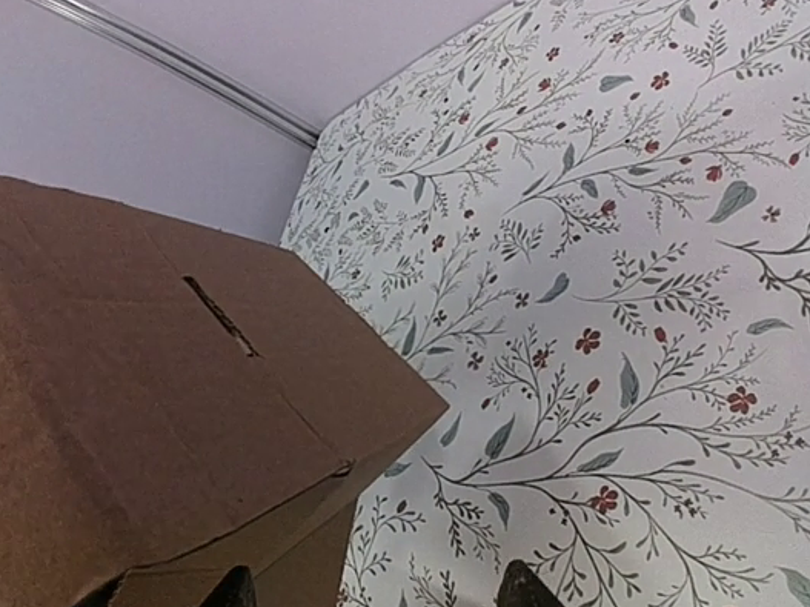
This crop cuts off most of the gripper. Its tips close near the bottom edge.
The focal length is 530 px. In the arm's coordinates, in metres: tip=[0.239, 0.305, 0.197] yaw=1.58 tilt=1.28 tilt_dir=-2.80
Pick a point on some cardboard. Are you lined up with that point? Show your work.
Cardboard: at (119, 388)
Where the gripper would land if lowered straight down: (678, 602)
Error right in the image ≈ -0.008 m
Error up in the image ≈ 0.028 m
Image right, in the arm's axes = (cos(yaw), sin(yaw)) = (cos(1.58), sin(1.58)) = (-0.009, 1.000)
Image up, in the arm's axes = (-sin(yaw), cos(yaw)) = (-1.000, -0.009)
Move = error right × image right + error up × image up = -0.008 × (-0.009, 1.000) + 0.028 × (-1.000, -0.009) = (-0.028, -0.008) m
New position = tip + move = (0.239, 0.305) + (-0.028, -0.008) = (0.211, 0.297) m
Distance to move = √((-0.028)² + (-0.008)²) = 0.029 m
Lined up (within 0.02 m)? 0.029 ≥ 0.02, so no
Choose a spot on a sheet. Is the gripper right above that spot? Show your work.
Sheet: at (590, 214)
Where the gripper would land if lowered straight down: (678, 602)
Error right in the image ≈ 0.025 m (measured parallel to the ground, though from here the point appears left of the landing spot)
Error up in the image ≈ 0.244 m
Image right, in the arm's axes = (cos(yaw), sin(yaw)) = (cos(1.58), sin(1.58)) = (-0.009, 1.000)
Image up, in the arm's axes = (-sin(yaw), cos(yaw)) = (-1.000, -0.009)
Move = error right × image right + error up × image up = 0.025 × (-0.009, 1.000) + 0.244 × (-1.000, -0.009) = (-0.244, 0.023) m
New position = tip + move = (0.239, 0.305) + (-0.244, 0.023) = (-0.005, 0.328) m
Distance to move = √((-0.244)² + 0.023²) = 0.245 m
Lined up (within 0.02 m)? 0.245 ≥ 0.02, so no
